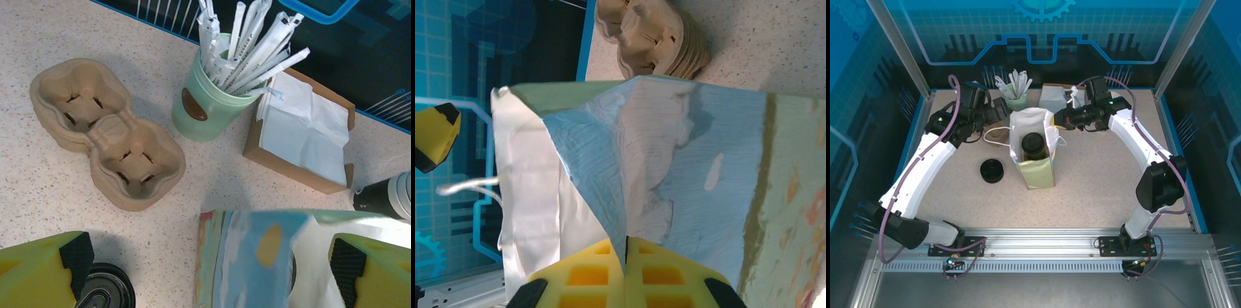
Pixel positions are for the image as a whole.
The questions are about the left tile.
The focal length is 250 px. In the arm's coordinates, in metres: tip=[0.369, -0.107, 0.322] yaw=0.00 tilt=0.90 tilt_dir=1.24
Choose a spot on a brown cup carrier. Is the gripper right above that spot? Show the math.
Brown cup carrier: at (106, 132)
Going straight down, the gripper lands at: (130, 247)
Gap right in the image ≈ -0.052 m
Gap up in the image ≈ 0.135 m
Image right, in the arm's axes = (cos(yaw), sin(yaw)) = (cos(0.00), sin(0.00)) = (1.000, 0.000)
Image up, in the arm's axes = (-sin(yaw), cos(yaw)) = (0.000, 1.000)
Move = gap right × image right + gap up × image up = -0.052 × (1.000, 0.000) + 0.135 × (0.000, 1.000) = (-0.052, 0.135) m
Goal = tip + move = (0.369, -0.107) + (-0.052, 0.135) = (0.317, 0.028) m
Distance to move = √((-0.052)² + 0.135²) = 0.145 m
Lined up (within 0.02 m)? 0.145 ≥ 0.02, so no
